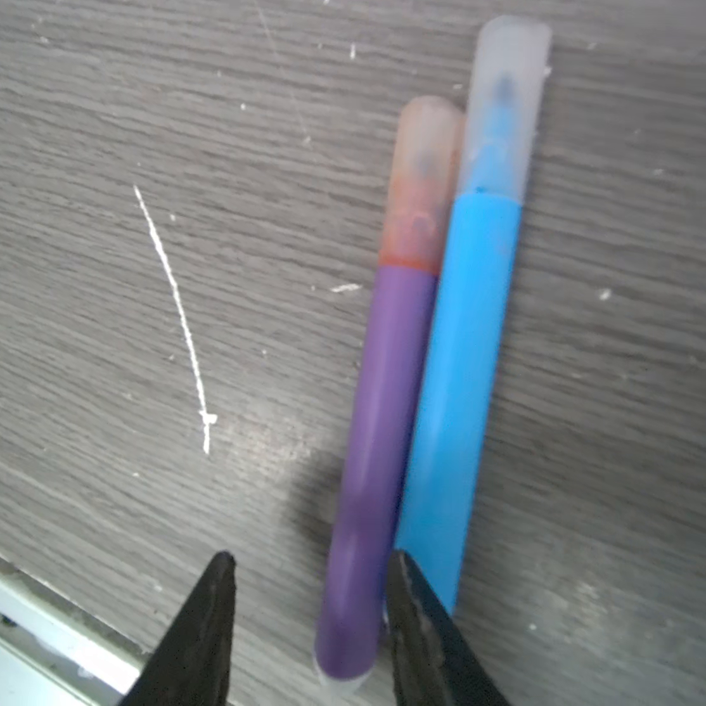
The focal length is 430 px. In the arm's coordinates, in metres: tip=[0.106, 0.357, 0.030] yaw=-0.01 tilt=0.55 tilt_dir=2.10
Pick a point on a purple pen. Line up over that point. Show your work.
Purple pen: pixel (431, 121)
Spot straight below the gripper: (327, 565)
Error right in the image: about 0.023 m
Error up in the image: about 0.096 m
Image right, in the arm's axes = (cos(yaw), sin(yaw)) = (cos(-0.01), sin(-0.01)) = (1.000, -0.010)
Image up, in the arm's axes = (-sin(yaw), cos(yaw)) = (0.010, 1.000)
Move = error right * image right + error up * image up = 0.023 * (1.000, -0.010) + 0.096 * (0.010, 1.000) = (0.024, 0.096) m
New position = tip + move = (0.106, 0.357) + (0.024, 0.096) = (0.130, 0.453) m
Distance to move = sqrt(0.024^2 + 0.096^2) = 0.099 m
Lined up before moving (within 0.02 m)? 0.099 >= 0.02, so no
